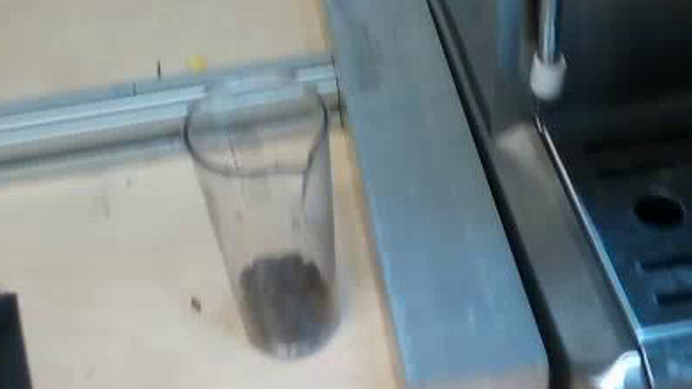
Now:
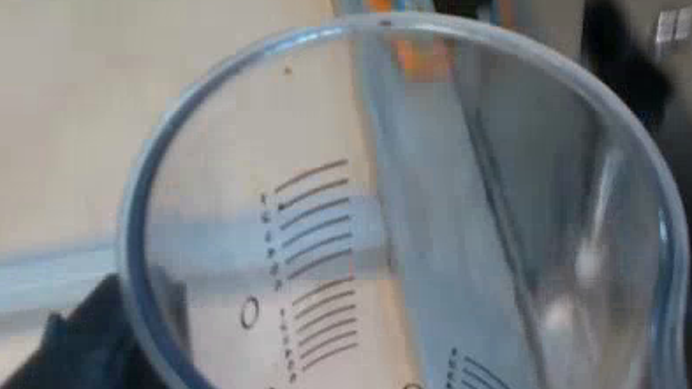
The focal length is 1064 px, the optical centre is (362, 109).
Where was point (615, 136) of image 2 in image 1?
moved
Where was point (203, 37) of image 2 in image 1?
out of view
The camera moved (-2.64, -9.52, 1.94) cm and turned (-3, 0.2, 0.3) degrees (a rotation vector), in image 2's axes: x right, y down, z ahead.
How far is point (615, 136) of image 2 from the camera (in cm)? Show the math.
In image 1: it moved, so can't triangulate
Depth by eye: about 11.8 cm
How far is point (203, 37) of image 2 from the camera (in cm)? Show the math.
In image 1: out of view, so can't triangulate
Depth by eye: about 64.9 cm
